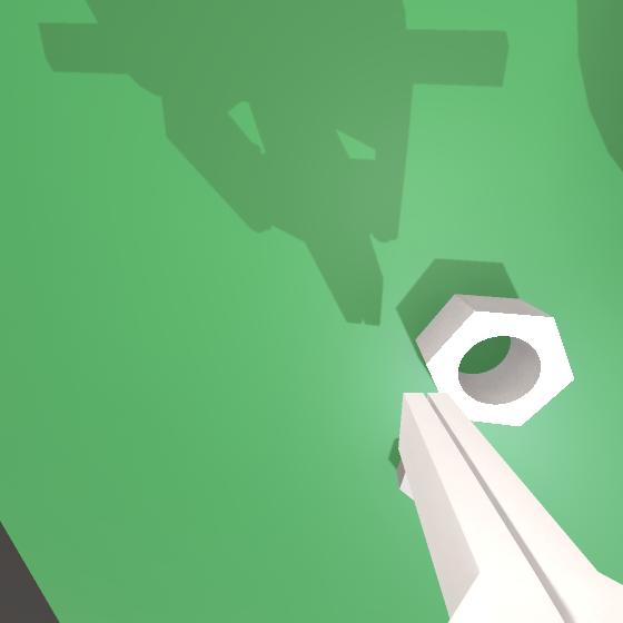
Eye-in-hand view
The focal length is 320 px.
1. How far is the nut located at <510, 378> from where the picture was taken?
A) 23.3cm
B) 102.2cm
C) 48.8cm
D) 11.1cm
D)
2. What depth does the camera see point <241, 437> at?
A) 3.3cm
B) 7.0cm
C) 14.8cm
C)
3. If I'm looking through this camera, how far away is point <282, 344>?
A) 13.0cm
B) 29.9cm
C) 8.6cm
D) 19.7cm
A)
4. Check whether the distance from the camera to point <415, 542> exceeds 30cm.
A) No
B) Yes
A)
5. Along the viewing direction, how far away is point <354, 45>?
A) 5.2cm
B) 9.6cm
B)
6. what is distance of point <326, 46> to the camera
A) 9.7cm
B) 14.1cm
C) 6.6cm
A)
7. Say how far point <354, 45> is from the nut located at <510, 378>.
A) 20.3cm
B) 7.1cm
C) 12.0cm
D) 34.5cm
C)
